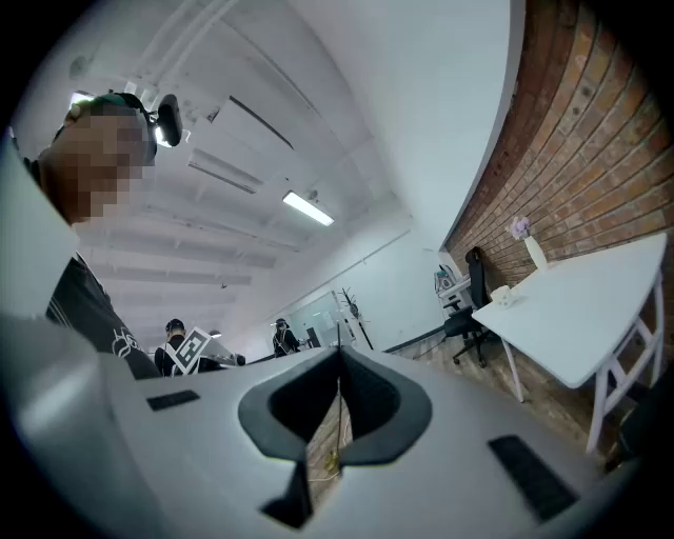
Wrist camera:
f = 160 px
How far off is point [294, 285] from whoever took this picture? 15.2 feet
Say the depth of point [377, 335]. 11.3 feet
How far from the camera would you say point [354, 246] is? 12.7 feet
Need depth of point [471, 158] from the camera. 2.2 feet
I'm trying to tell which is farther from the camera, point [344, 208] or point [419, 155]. point [344, 208]
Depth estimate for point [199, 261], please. 10.4 feet
